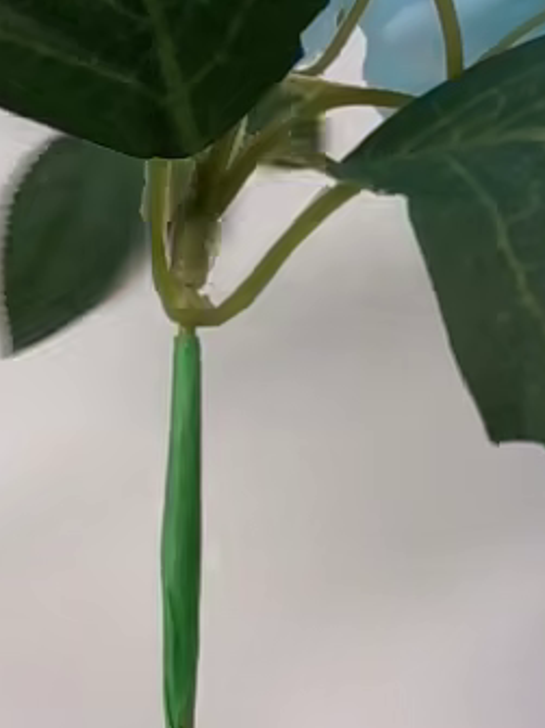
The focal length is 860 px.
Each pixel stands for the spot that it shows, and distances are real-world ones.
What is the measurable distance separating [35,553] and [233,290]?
0.105m

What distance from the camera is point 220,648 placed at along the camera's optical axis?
0.814 feet

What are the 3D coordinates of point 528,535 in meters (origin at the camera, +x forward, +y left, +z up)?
(0.261, -0.076, -0.052)

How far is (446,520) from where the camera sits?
262 millimetres

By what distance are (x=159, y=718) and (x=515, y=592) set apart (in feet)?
0.367

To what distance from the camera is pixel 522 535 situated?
0.857ft

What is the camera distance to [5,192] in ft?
0.943

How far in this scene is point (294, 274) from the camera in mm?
283

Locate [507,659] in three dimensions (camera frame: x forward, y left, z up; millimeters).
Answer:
(251, -68, -87)

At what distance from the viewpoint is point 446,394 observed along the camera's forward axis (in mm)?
273

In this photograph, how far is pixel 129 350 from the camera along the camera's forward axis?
0.274 meters

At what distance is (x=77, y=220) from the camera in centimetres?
27.6

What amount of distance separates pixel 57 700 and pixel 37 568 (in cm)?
4.0

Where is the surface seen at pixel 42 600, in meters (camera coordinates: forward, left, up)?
(0.250, 0.070, -0.072)

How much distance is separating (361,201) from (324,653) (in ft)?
0.478

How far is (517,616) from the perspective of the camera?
10.01 inches

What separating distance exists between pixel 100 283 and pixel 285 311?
2.39 inches

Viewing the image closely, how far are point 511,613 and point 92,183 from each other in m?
0.187
